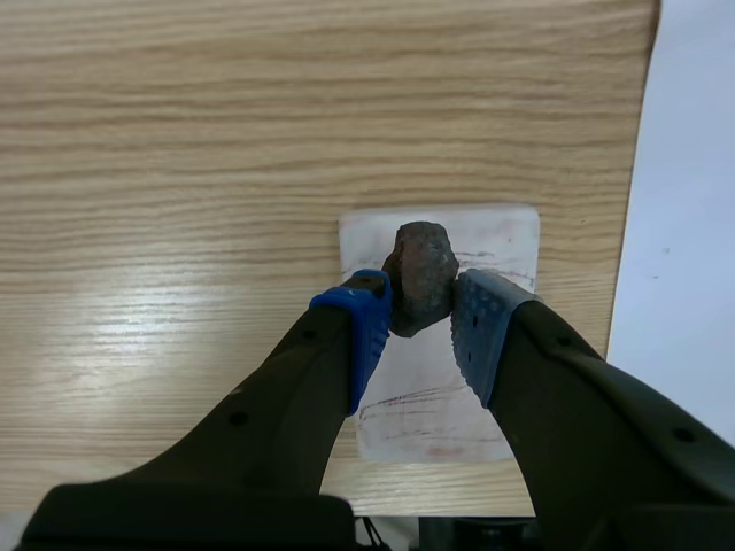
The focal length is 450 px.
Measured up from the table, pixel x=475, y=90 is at 0 millimeters.
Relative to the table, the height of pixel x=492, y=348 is 40 millimeters.
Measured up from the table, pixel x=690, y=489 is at 97 millimeters.
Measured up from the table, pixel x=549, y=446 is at 67 millimeters.
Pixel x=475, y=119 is 0 millimeters above the table.
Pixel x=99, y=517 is 113 millimeters above the table.
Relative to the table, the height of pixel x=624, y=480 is 88 millimeters.
